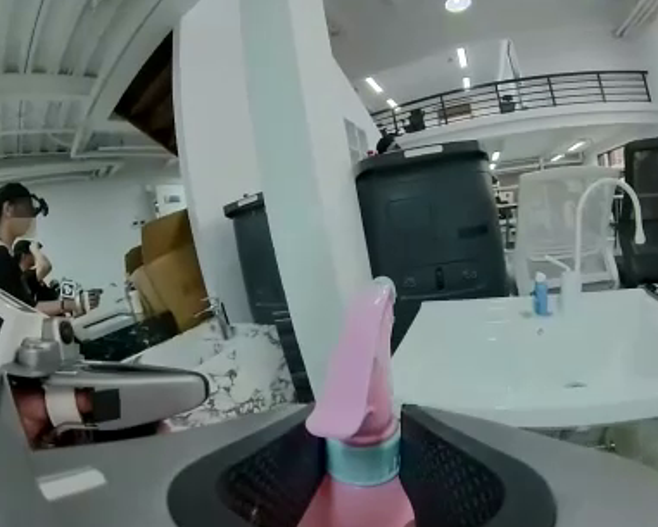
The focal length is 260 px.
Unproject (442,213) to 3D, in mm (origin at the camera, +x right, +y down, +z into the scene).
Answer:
(402, -184, 866)

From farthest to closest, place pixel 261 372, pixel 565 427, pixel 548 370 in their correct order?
pixel 261 372
pixel 548 370
pixel 565 427

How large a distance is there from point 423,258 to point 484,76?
634.5 cm

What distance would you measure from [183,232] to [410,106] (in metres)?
5.942

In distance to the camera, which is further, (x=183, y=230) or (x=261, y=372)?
(x=183, y=230)

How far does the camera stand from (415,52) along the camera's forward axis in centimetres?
456.1

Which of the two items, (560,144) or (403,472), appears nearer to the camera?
(403,472)

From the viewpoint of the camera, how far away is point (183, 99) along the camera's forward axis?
133.0 cm

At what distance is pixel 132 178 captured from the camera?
10.869ft

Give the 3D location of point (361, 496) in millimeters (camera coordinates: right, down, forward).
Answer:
(11, 96, 84)

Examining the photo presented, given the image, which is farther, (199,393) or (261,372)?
(261,372)

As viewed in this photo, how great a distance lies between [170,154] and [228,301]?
3.397 metres

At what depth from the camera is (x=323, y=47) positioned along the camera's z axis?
789mm

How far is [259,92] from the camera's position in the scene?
0.749 metres

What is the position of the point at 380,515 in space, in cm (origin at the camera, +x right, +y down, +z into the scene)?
(1.8, 10.4, 7.9)

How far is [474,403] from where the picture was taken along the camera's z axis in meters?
0.339

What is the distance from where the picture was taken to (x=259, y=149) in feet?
2.599

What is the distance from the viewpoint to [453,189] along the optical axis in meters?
0.846

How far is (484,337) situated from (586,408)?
0.296 m

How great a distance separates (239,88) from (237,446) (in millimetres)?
2062

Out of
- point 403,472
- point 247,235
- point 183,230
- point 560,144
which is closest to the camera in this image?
point 403,472

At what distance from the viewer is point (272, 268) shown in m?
1.263

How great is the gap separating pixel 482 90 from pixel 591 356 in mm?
6615
